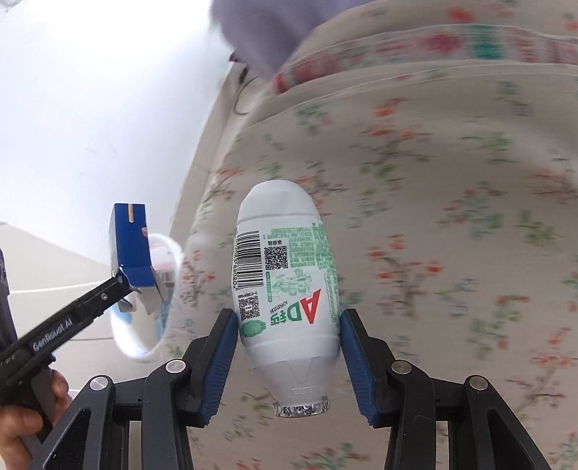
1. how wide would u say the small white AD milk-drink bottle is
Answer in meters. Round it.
0.05
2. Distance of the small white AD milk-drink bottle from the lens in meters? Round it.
0.10
